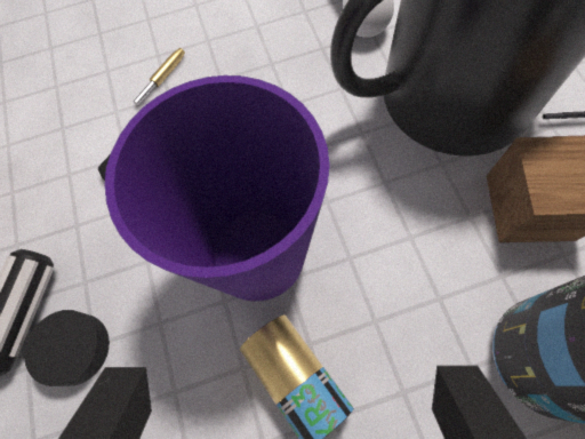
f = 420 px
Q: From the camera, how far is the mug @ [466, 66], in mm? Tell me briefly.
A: The mug @ [466, 66] is at a depth of 177 mm.
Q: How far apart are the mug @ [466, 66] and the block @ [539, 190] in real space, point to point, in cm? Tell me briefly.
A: A string stretched from the mug @ [466, 66] to the block @ [539, 190] would measure 6.3 cm.
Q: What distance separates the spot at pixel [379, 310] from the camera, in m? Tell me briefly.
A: From the viewpoint of this photo, the spot at pixel [379, 310] is 0.208 m away.
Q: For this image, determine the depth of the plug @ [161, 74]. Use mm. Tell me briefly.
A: Seen from the camera, the plug @ [161, 74] lies at a depth of 262 mm.
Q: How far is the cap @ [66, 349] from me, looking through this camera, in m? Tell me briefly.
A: The camera sees the cap @ [66, 349] at a depth of 0.197 m.
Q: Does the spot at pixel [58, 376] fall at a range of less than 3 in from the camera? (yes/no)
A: no
